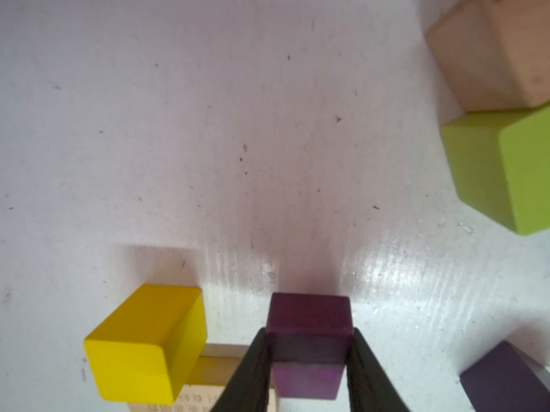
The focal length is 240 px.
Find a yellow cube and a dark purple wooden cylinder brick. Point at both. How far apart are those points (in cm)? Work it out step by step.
Yellow cube: pixel (145, 346), depth ≈ 8.3 cm
Dark purple wooden cylinder brick: pixel (309, 325), depth ≈ 8.3 cm
Offset in the image plane ≈ 5.8 cm
Depth offset = 8.3 − 8.3 = 0.0 cm
Straight-line distance = √(offset in the image plane² + depth offset²) = √(5.8² + 0.0²) = 5.8 cm
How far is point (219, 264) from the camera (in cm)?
10.5
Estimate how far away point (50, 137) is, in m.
0.091
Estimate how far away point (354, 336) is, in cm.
8.6
